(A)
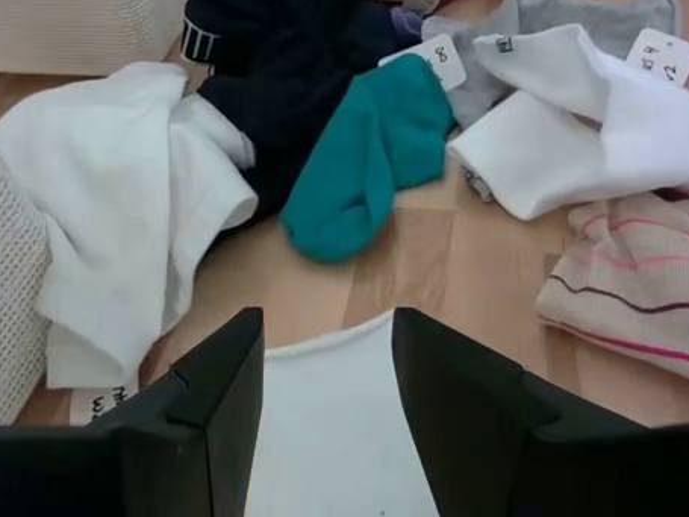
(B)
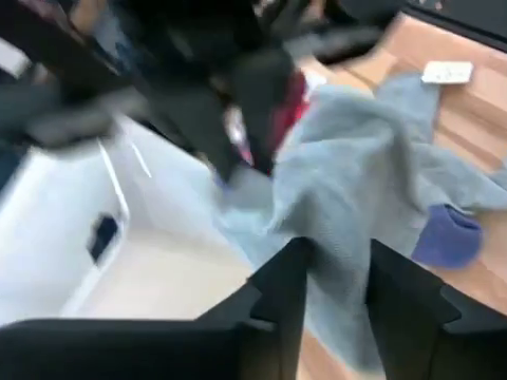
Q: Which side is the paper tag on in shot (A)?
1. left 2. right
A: 2
